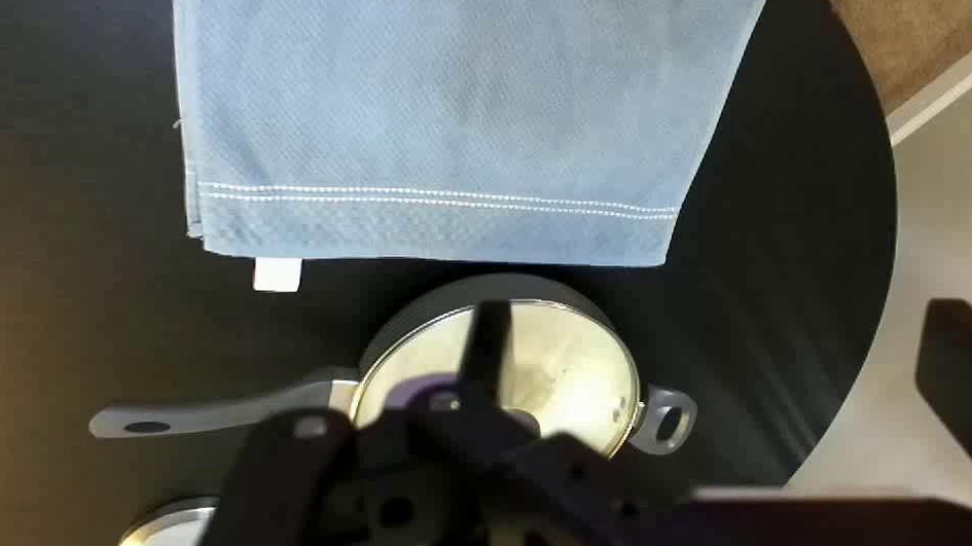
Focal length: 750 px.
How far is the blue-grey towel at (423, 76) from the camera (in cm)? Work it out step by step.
Real size ≈ 44.2 cm
Endpoints: (177, 76), (732, 76)
Size in the image = 732 - 177 = 555 px
Distance = focal length · real size / size in the image = 750 · 44.2 / 555 = 59.7 cm
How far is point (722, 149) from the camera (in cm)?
70.3
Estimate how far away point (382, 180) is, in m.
0.629
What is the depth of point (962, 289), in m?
1.455
